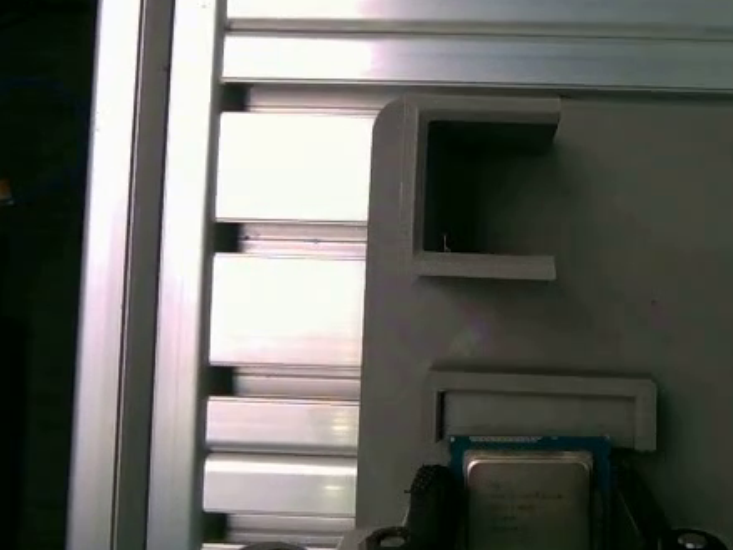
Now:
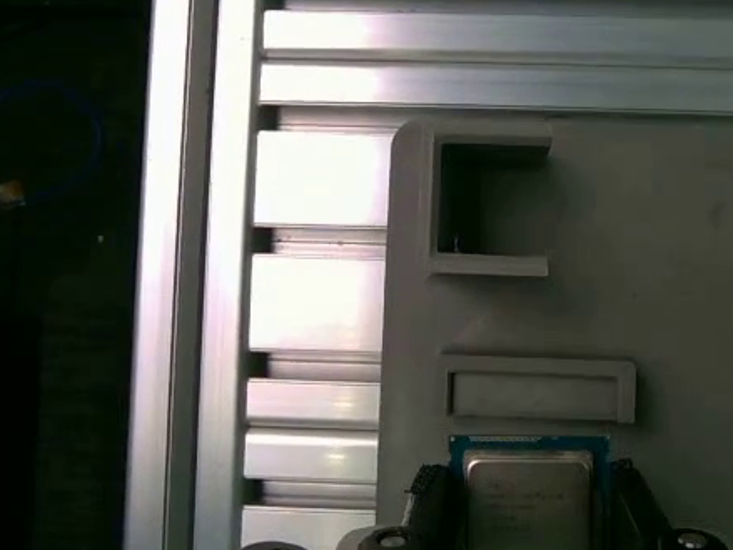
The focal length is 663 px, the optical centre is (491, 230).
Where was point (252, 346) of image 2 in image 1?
[214, 360]
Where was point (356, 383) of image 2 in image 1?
[333, 402]
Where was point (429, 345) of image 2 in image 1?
[416, 358]
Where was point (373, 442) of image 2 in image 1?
[351, 469]
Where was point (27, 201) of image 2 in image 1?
[15, 200]
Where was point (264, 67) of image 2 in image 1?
[228, 40]
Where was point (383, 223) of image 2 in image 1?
[364, 217]
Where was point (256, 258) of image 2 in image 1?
[218, 258]
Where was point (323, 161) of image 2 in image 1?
[295, 147]
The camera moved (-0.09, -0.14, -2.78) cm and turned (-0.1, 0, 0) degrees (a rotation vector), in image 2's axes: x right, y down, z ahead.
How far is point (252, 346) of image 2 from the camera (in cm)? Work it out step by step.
Same point in image 1: (214, 360)
Lens distortion: small
With the camera's turn undone = (214, 360) rotated by (0.1, 0, 0) degrees = (214, 359)
Parallax in x = 214 - 252 = -38 px
Pixels from centre = 214 - 491 = -277 px
Depth = (focal length * move right - pixels from centre * move ahead) / parallax = (663 * (-0.09) - (-277) * (-2.78)) / (-38) = (-59.67 - 770.06) / (-38) = -829.73 / (-38) = 21.8 cm
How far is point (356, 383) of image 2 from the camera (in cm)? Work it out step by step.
Same point in image 1: (333, 402)
Lens distortion: small
With the camera's turn undone = (333, 402) rotated by (0.1, 0, 0) degrees = (333, 401)
Parallax in x = 333 - 356 = -23 px
Pixels from centre = 333 - 491 = -158 px
Depth = (focal length * move right - pixels from centre * move ahead) / parallax = (663 * (-0.09) - (-158) * (-2.78)) / (-23) = (-59.67 - 439.24) / (-23) = -498.91 / (-23) = 21.7 cm
